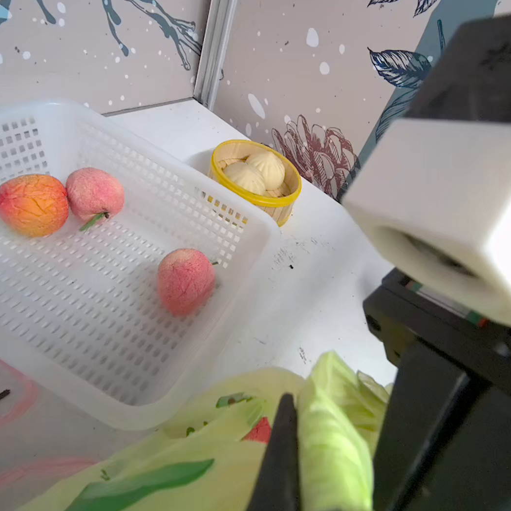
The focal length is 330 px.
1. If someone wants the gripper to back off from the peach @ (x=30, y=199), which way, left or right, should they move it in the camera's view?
right
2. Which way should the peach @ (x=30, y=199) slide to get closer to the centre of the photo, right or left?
right
